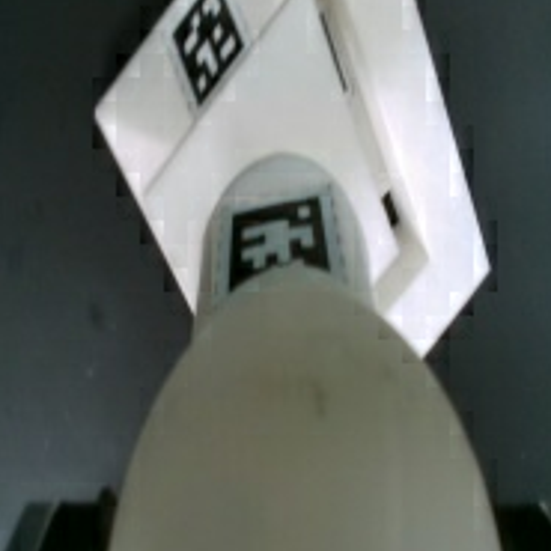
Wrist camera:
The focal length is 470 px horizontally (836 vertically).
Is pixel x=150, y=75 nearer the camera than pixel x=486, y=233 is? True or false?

true

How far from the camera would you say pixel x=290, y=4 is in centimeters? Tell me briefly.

About 16.9 centimetres from the camera.

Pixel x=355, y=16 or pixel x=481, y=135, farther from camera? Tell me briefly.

Probably pixel x=481, y=135.

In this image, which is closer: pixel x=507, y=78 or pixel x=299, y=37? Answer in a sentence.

It looks like pixel x=299, y=37 is nearer.

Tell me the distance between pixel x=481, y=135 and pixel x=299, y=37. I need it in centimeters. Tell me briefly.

Best guess: 9.4 centimetres.

